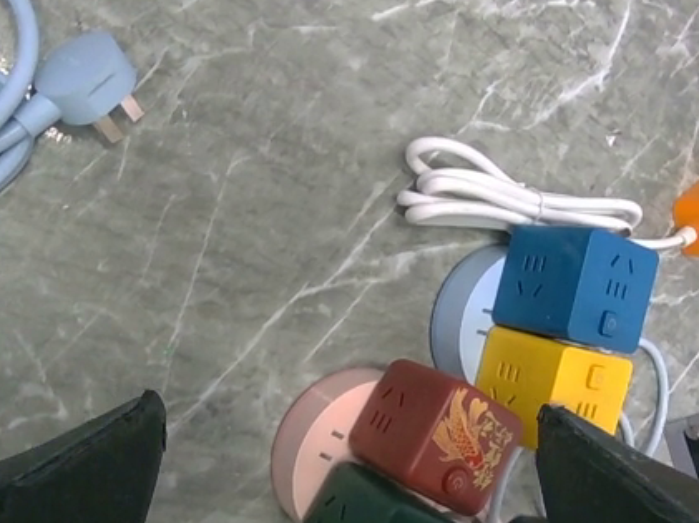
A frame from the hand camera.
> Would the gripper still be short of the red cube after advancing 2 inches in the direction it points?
yes
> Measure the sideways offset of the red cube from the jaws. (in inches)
right: 1.2 inches
